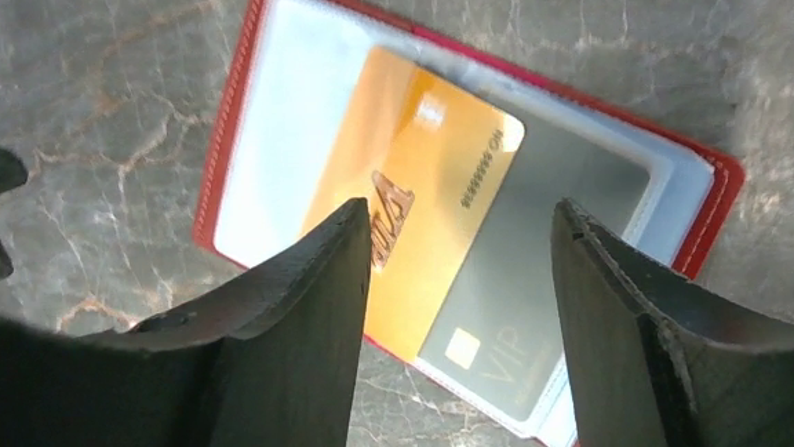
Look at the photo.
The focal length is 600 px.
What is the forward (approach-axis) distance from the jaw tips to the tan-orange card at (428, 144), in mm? 29 mm.
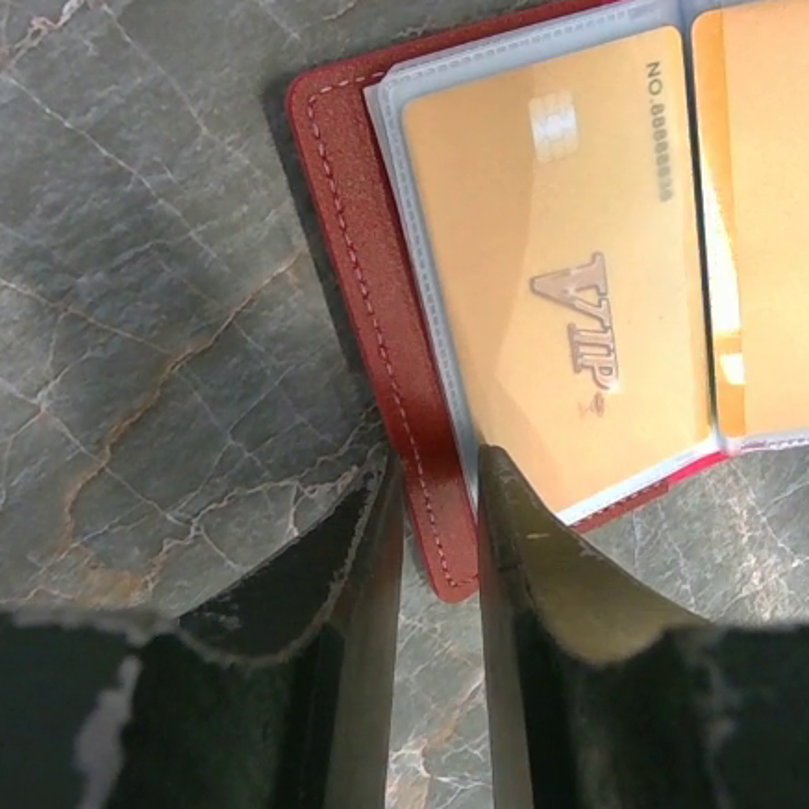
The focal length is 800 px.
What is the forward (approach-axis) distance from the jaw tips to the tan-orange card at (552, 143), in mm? 33 mm.
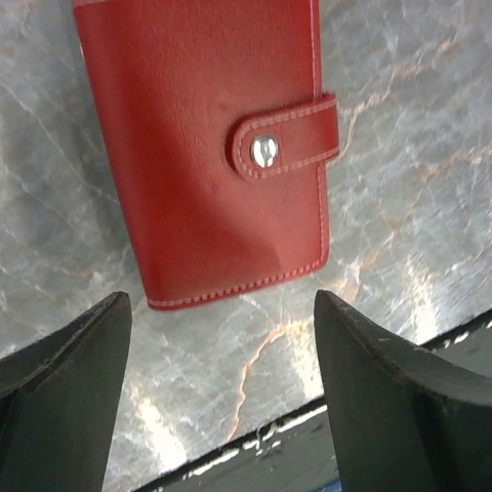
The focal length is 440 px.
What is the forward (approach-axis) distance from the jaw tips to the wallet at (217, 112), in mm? 40 mm.
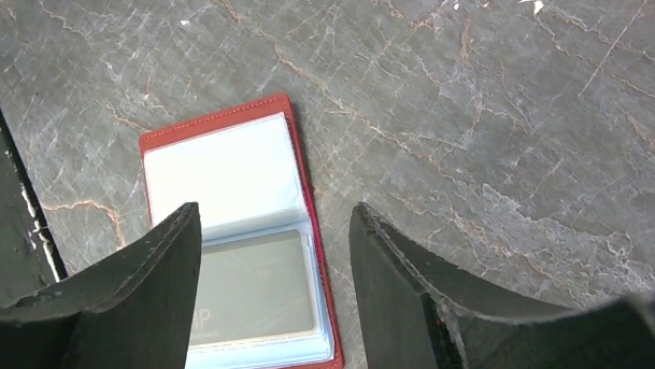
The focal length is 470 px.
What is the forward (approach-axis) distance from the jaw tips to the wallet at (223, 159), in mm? 95 mm.
